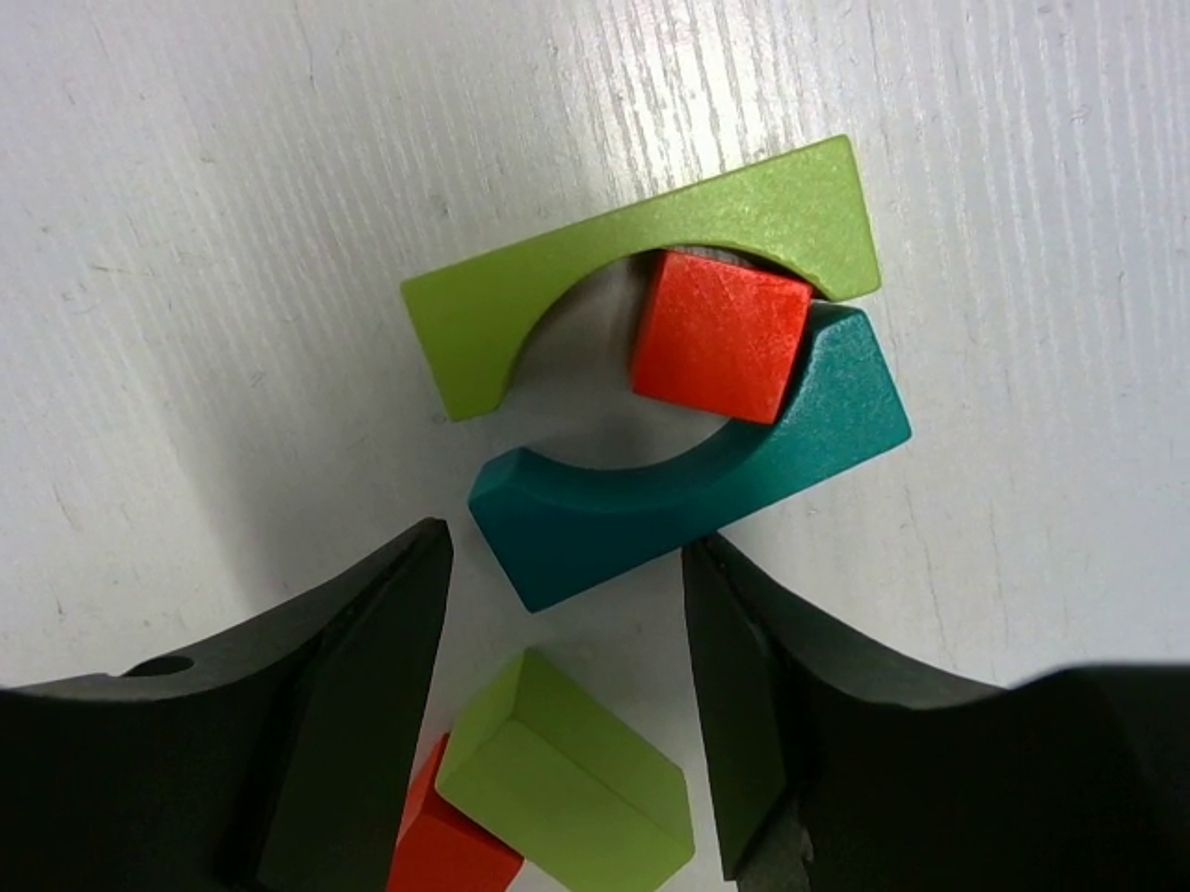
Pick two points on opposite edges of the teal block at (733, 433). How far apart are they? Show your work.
Physical size ≈ 7.5 cm
Edges: (493, 551), (882, 361)
Size in pixels = √((882 - 493)² + (551 - 361)²) = 433 px
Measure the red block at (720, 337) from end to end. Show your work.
Physical size ≈ 2.6 cm
Edges: (644, 318), (795, 356)
Size in pixels = √((795 - 644)² + (356 - 318)²) = 156 px
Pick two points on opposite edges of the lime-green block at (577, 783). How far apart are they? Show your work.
Physical size ≈ 3.4 cm
Edges: (521, 854), (624, 725)
Size in pixels = √((624 - 521)² + (854 - 725)²) = 165 px
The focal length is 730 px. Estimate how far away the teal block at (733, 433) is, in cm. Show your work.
Distance = focal length × physical size / size in pixels = 730 × 7.5 / 433 = 12.6 cm
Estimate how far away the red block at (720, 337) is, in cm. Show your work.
Distance = focal length × physical size / size in pixels = 730 × 2.6 / 156 = 12.2 cm
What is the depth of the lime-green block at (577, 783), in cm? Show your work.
Distance = focal length × physical size / size in pixels = 730 × 3.4 / 165 = 15.0 cm
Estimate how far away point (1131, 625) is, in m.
0.16
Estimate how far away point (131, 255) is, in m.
0.14
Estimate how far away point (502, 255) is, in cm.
11.6
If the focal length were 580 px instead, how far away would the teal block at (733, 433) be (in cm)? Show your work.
Distance = focal length × physical size / size in pixels = 580 × 7.5 / 433 = 10.0 cm
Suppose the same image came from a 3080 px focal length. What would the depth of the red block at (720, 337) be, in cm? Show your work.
Distance = focal length × physical size / size in pixels = 3080 × 2.6 / 156 = 51.3 cm
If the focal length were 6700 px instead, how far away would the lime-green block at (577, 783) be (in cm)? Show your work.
Distance = focal length × physical size / size in pixels = 6700 × 3.4 / 165 = 138.1 cm
